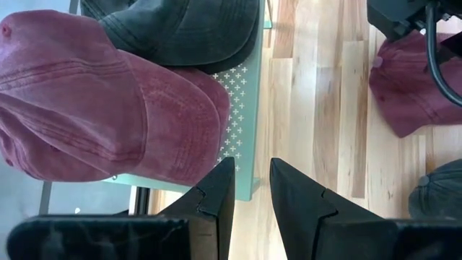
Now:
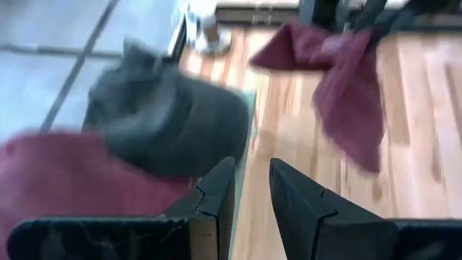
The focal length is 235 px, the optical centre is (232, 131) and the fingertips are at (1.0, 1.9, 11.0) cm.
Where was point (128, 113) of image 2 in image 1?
[123, 2]
